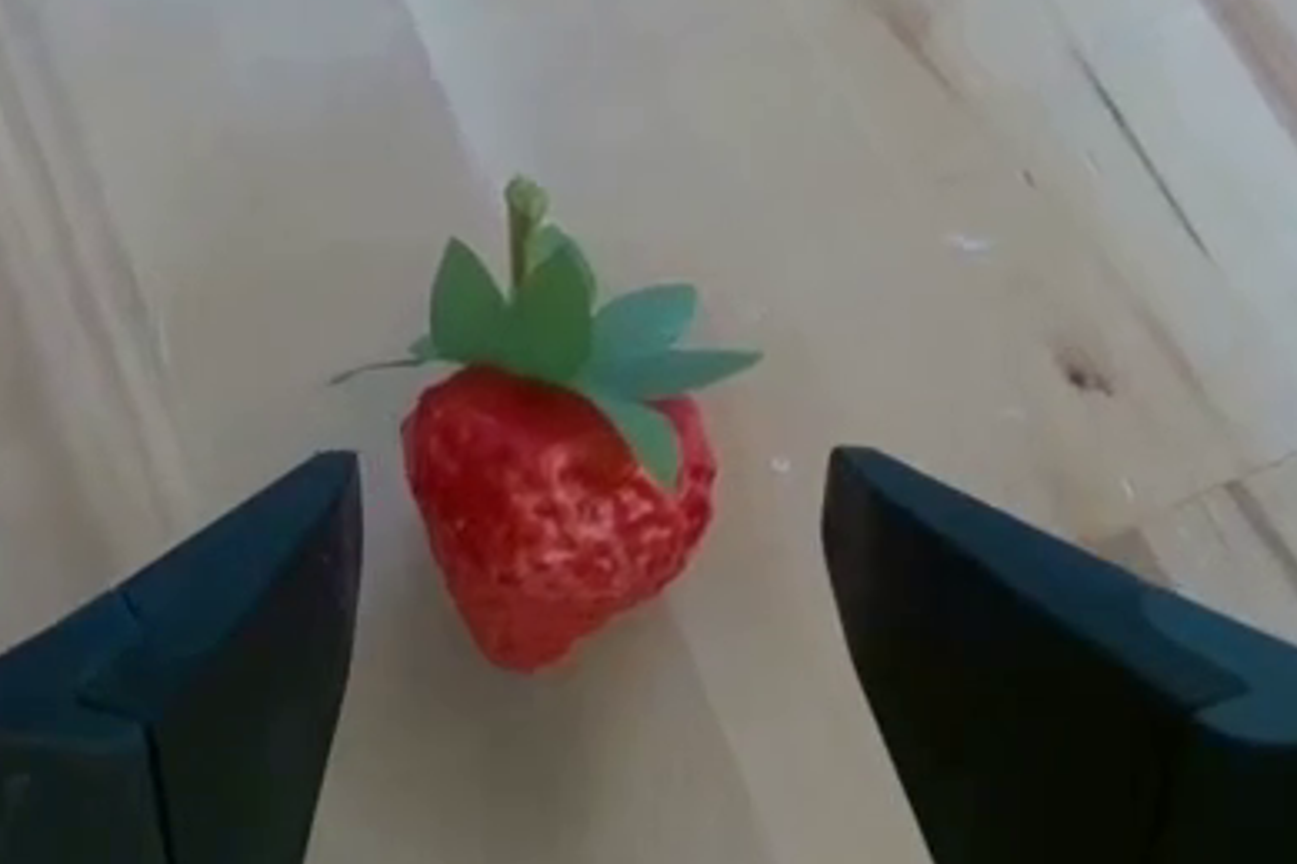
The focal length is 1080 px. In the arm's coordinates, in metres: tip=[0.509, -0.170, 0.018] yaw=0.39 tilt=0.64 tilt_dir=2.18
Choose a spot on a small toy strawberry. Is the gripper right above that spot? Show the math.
Small toy strawberry: at (558, 482)
Going straight down, the gripper lands at: (602, 490)
Error right in the picture: about -0.003 m
Error up in the picture: about 0.000 m
Picture right, in the arm's axes = (cos(yaw), sin(yaw)) = (cos(0.39), sin(0.39)) = (0.925, 0.380)
Picture up, in the arm's axes = (-sin(yaw), cos(yaw)) = (-0.380, 0.925)
Move = error right * picture right + error up * picture up = -0.003 * (0.925, 0.380) + 0.000 * (-0.380, 0.925) = (-0.003, -0.001) m
New position = tip + move = (0.509, -0.170) + (-0.003, -0.001) = (0.506, -0.171) m
Distance to move = sqrt((-0.003)^2 + (-0.001)^2) = 0.003 m
Lined up (within 0.02 m)? 0.003 < 0.02, so yes
